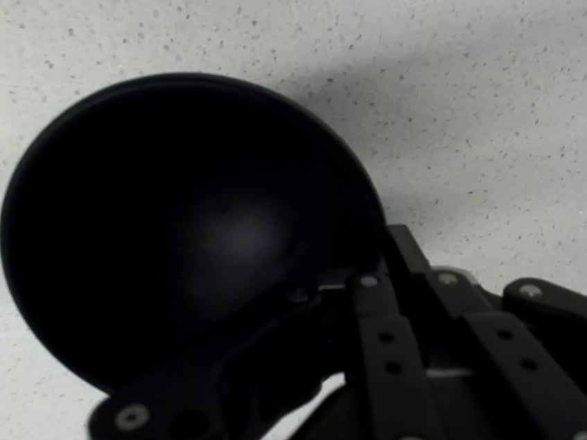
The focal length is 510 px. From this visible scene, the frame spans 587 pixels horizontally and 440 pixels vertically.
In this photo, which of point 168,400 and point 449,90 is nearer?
point 168,400

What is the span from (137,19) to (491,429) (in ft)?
0.76

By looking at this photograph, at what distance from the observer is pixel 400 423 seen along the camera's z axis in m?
0.07

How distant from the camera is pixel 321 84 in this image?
0.27m

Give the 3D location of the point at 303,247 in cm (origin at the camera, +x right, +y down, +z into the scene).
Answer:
(0.4, 1.1, 20.4)

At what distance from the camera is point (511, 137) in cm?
30.0

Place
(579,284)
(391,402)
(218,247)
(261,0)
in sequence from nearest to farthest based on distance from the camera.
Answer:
(391,402) → (218,247) → (261,0) → (579,284)

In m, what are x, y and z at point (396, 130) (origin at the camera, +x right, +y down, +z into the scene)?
(0.059, -0.051, 0.289)

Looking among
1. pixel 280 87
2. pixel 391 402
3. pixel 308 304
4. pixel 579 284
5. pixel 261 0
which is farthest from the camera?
pixel 579 284

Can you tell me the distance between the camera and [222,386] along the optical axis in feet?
0.32

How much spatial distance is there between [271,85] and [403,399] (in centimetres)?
21.4

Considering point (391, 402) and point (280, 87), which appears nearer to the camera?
point (391, 402)

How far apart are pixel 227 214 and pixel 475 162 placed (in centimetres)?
17.4

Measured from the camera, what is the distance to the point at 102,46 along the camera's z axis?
0.25 meters

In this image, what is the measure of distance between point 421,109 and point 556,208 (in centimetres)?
12.3

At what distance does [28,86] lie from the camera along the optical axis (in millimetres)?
251

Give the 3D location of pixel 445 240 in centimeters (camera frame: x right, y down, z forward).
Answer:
(10.0, 1.4, 33.5)

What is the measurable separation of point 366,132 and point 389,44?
49 mm

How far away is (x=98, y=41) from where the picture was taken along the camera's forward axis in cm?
24.4

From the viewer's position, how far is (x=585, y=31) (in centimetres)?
27.2

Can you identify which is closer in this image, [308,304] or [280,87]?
[308,304]

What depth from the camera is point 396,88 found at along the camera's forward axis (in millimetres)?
276

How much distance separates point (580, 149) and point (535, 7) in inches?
3.82
